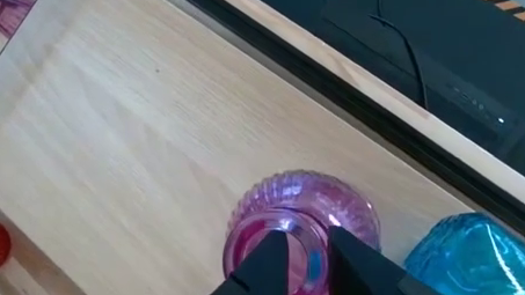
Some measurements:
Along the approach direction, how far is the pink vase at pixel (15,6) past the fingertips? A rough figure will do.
About 30 cm.
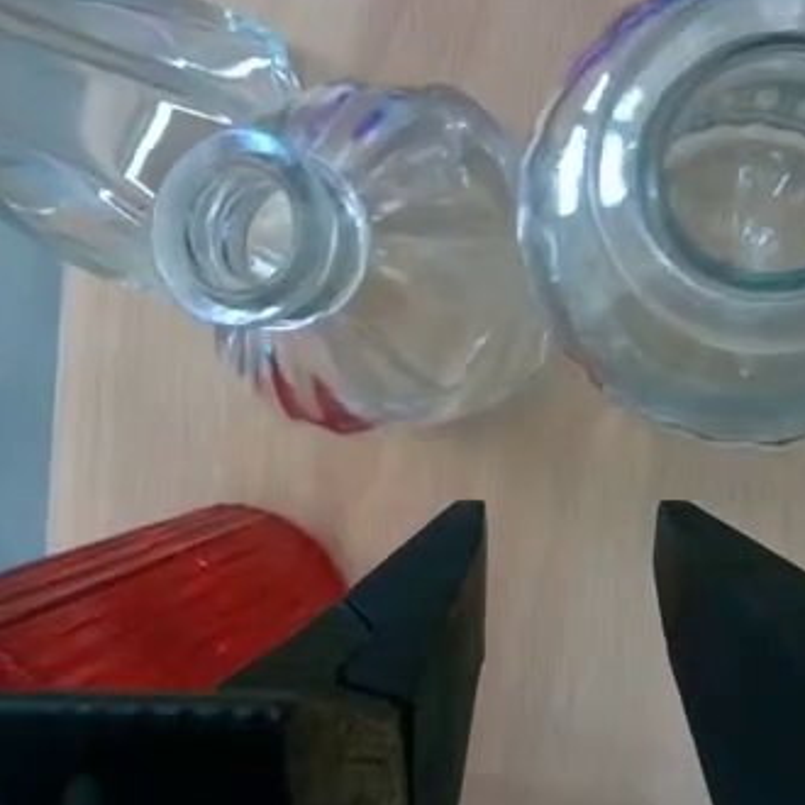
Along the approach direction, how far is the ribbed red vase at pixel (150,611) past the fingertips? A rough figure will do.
About 2 cm.
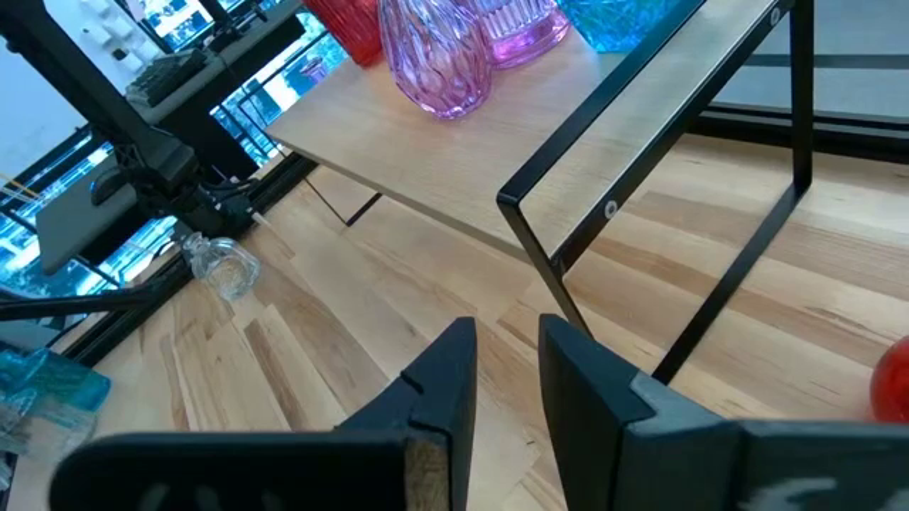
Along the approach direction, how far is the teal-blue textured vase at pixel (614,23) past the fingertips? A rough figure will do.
About 16 cm.
